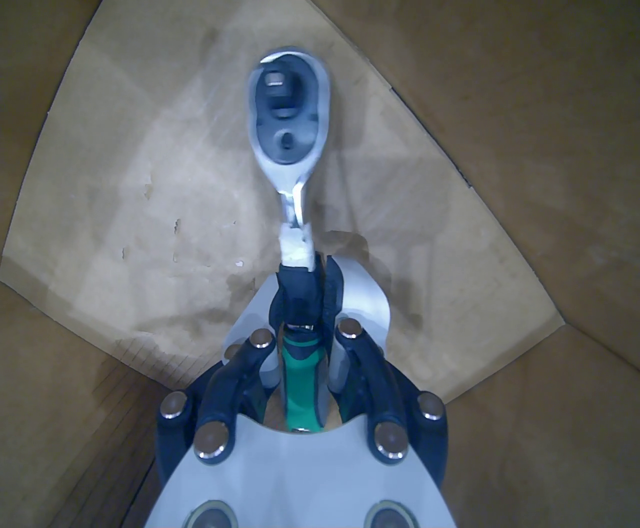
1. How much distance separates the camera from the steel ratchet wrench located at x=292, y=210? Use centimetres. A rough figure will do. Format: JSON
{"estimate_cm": 10}
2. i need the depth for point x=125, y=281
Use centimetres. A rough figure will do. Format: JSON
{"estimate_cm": 14}
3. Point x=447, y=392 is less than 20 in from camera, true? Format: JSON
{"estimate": true}
